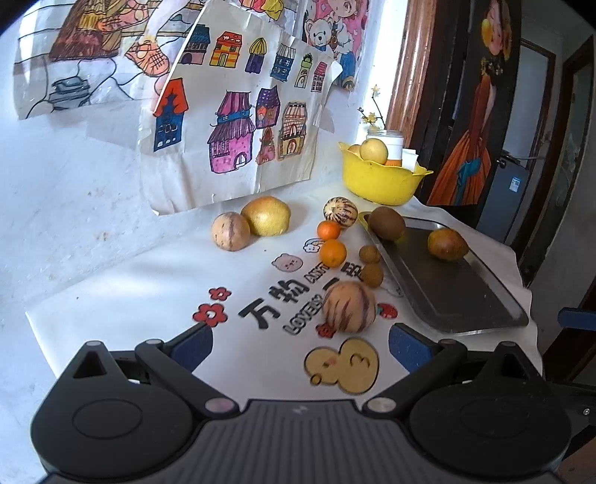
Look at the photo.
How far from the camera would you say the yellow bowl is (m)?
Close to 0.524 metres.
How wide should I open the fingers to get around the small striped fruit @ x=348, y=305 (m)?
Looks like 0.047 metres.
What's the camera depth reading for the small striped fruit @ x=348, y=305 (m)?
Roughly 0.228 metres from the viewpoint.
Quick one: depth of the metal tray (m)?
The metal tray sits about 0.326 metres away.
